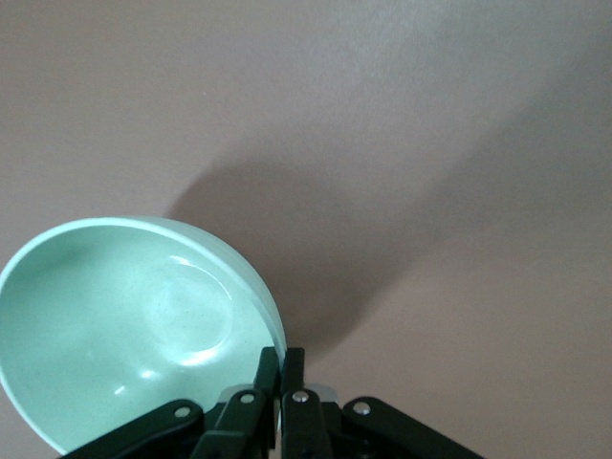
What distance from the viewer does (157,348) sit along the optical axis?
0.20 meters

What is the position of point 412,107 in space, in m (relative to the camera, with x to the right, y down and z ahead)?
(0.059, -0.070, 0.209)

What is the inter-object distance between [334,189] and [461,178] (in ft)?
0.24

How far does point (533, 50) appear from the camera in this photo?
202mm

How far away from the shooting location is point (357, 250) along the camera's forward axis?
0.733ft

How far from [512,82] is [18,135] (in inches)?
11.36

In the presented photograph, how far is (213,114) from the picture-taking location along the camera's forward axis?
8.41 inches

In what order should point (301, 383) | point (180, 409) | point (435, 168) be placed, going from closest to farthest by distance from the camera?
point (180, 409)
point (301, 383)
point (435, 168)

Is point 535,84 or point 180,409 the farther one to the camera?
point 535,84

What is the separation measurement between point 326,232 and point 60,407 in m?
0.15

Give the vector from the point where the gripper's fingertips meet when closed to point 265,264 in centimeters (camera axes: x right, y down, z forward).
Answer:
(-1.5, -3.9, 6.2)

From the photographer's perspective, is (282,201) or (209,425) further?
(282,201)

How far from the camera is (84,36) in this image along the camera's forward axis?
20.9cm

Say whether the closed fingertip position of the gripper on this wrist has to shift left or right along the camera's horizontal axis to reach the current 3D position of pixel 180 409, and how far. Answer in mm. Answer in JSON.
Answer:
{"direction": "left", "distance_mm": 27}

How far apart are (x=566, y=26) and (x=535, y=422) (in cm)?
23.8

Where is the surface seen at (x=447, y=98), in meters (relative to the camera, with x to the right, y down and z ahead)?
(0.078, -0.075, 0.208)

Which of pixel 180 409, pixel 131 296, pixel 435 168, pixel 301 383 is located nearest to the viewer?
pixel 180 409

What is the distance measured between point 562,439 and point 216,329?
0.23m

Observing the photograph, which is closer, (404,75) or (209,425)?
(209,425)

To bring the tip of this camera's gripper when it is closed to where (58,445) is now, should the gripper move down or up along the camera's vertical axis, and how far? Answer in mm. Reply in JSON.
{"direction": "down", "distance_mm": 29}

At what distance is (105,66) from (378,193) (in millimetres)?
174

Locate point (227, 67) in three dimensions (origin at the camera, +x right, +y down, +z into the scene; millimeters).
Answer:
(-46, -93, 209)

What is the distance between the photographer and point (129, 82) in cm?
21.2

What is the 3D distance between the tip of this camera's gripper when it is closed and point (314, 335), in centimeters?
7.0

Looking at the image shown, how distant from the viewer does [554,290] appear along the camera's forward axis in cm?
22.3

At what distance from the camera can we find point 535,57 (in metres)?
0.20

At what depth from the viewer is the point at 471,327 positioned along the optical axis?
22.9 cm
